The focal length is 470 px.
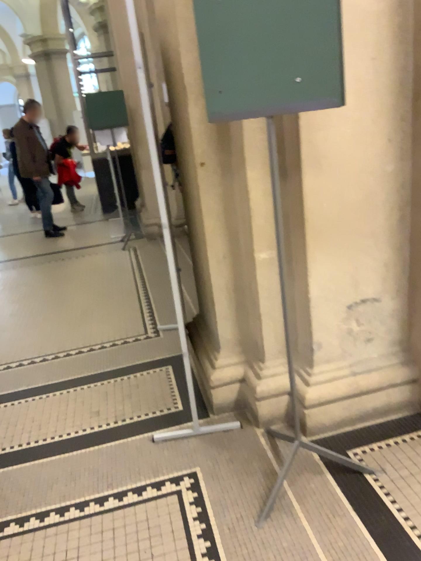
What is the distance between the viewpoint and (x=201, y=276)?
93.8 inches

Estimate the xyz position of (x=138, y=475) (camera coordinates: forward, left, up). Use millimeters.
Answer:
(2068, 321, -863)

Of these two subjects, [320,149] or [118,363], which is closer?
[320,149]

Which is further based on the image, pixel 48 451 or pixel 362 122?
pixel 48 451

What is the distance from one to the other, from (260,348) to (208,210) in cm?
72

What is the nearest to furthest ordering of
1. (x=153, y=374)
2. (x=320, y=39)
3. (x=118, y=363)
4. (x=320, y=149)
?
(x=320, y=39) → (x=320, y=149) → (x=153, y=374) → (x=118, y=363)

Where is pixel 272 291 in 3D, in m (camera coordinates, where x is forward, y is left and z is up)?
(2.13, -0.27, -0.06)

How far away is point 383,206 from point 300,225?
1.22 feet

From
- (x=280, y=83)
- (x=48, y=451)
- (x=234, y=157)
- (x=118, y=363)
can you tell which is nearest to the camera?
(x=280, y=83)

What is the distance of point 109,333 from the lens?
3545mm

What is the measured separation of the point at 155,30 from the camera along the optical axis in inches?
83.0

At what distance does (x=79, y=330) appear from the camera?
3.66 meters

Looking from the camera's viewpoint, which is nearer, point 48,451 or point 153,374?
point 48,451

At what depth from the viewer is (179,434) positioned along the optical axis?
7.58ft

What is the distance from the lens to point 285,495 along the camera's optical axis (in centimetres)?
185

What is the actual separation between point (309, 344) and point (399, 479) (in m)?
0.64

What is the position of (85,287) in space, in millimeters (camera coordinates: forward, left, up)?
(4645, 1239, -81)

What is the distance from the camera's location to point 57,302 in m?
4.32

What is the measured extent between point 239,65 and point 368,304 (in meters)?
1.19

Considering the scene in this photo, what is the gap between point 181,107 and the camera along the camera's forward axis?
2.17m

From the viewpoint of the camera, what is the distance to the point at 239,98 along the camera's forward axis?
1.53 m

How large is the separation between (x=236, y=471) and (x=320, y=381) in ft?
1.77

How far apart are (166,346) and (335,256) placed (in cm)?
158
